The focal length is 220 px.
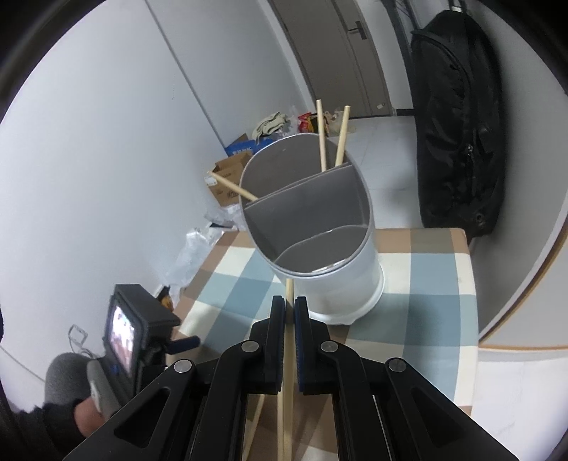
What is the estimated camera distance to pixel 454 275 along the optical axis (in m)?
0.205

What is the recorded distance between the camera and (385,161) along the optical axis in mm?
1207

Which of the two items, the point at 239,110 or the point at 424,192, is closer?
the point at 424,192

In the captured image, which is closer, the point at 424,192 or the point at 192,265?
the point at 424,192

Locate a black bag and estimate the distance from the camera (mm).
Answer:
(458, 120), 185 mm

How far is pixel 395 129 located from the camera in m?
1.527

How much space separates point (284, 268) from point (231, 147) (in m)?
1.299

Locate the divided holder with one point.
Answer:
(340, 283)

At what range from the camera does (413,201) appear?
89.4 centimetres

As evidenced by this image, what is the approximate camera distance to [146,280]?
90.7 centimetres

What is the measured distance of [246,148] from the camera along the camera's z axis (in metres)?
1.186

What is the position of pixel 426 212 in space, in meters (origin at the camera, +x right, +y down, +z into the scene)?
(0.273, -0.070, 0.373)

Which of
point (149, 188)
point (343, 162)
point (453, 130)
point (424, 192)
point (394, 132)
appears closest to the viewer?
point (343, 162)

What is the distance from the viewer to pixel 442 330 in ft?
0.564

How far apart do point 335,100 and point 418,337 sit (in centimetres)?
249.1

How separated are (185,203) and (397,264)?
111.4cm

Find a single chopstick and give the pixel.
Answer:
[287,372]

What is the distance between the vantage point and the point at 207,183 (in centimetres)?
110.1

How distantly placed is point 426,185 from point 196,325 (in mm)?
456

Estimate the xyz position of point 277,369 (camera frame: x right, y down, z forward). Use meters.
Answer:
(-0.005, 0.046, 0.072)
